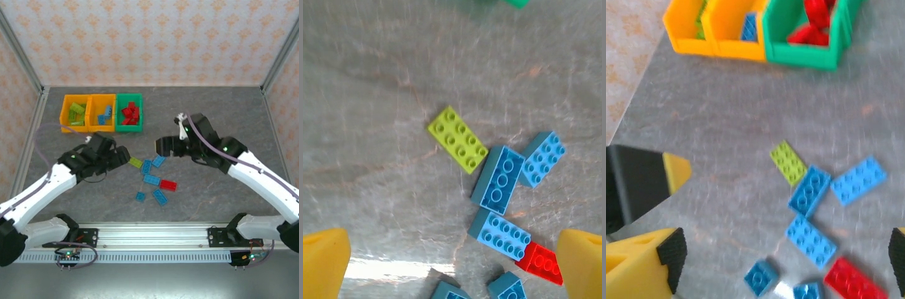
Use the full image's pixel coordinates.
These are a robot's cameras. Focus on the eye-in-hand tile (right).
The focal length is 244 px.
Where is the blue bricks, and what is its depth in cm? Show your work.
Pixel: (811, 240)
Edges: (790, 225), (829, 258)
Size in the image = sqrt((829 - 790)^2 + (258 - 225)^2) = 51 px
Actual size ≈ 6.3 cm
Depth = focal length * actual size / size in the image = 244 * 6.3 / 51 = 30.1 cm
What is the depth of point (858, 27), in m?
0.380
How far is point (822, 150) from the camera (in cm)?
34.9
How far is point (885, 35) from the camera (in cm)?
35.8
